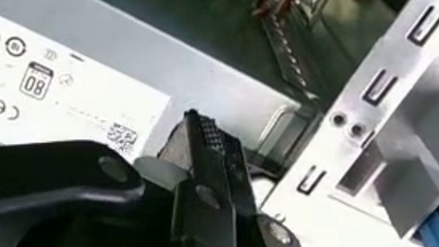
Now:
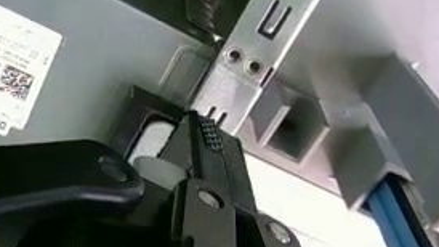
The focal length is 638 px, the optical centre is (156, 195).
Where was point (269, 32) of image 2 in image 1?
[374, 99]
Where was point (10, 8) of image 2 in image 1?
[121, 71]
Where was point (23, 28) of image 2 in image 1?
[132, 89]
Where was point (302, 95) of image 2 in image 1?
hidden
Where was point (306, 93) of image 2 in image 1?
hidden
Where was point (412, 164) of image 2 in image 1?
out of view
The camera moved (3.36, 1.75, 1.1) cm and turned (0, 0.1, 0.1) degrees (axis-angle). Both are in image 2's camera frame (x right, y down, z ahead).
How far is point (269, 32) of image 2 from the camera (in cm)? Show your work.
Same point in image 1: (374, 99)
Lens distortion: small
Corrected for the turn = (374, 99) rotated by (0, -0.1, -0.1) degrees = (373, 99)
Disparity in x = 373 − 269 = 104 px
Pixels from centre = 373 − 156 = 217 px
Depth = (focal length × move right − pixels from centre × move ahead) ÷ disparity = (638 × 3.36 − 217 × 1.1) ÷ 104 = (2143.68 − 238.7) ÷ 104 = 1904.98 ÷ 104 = 18.3 cm
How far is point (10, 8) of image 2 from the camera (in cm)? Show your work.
Same point in image 1: (121, 71)
Lens distortion: small
Corrected for the turn = (121, 71) rotated by (0, -0.1, -0.1) degrees = (120, 71)
Disparity in x = 120 − 10 = 110 px
Pixels from centre = 120 − 156 = -36 px
Depth = (focal length × move right − pixels from centre × move ahead) ÷ disparity = (638 × 3.36 − (-36) × 1.1) ÷ 110 = (2143.68 − (-39.6)) ÷ 110 = 2183.28 ÷ 110 = 19.8 cm
